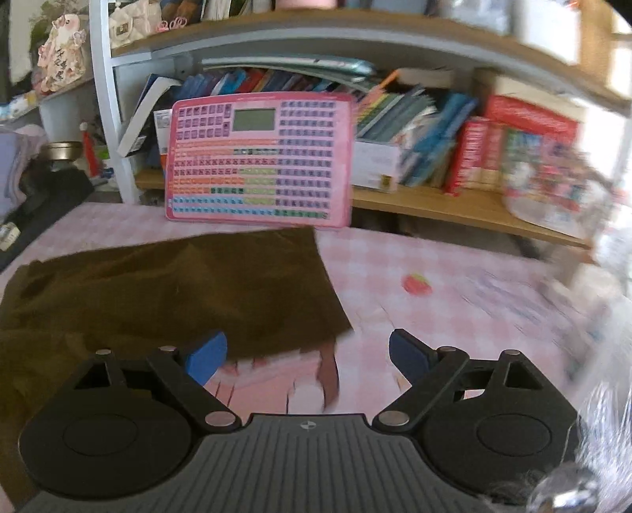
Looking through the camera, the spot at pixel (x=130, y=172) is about 20.5 in away.
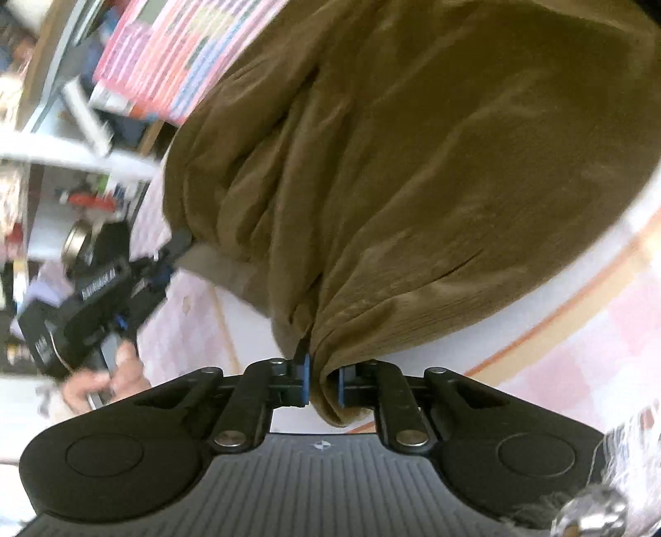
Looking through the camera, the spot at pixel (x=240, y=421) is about 2.4 in away.
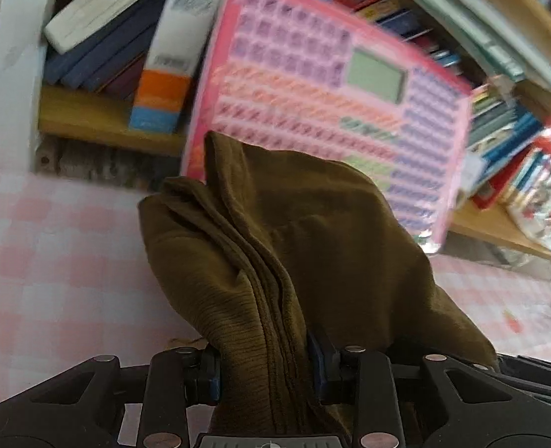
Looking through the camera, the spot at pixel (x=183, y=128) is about 12.4 in away.
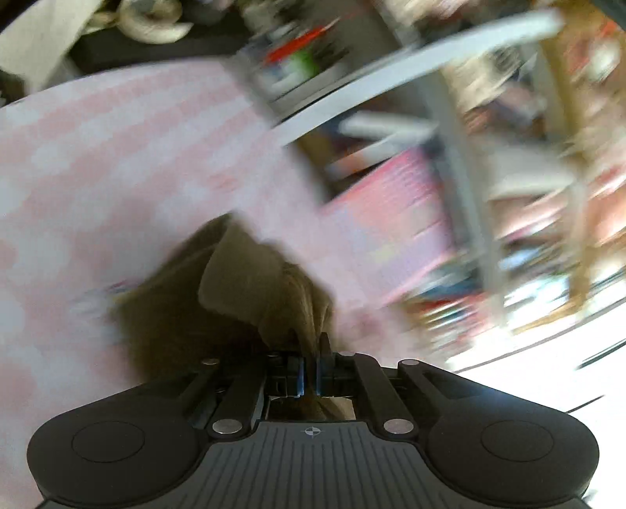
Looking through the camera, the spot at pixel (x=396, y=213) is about 23.0 in away.
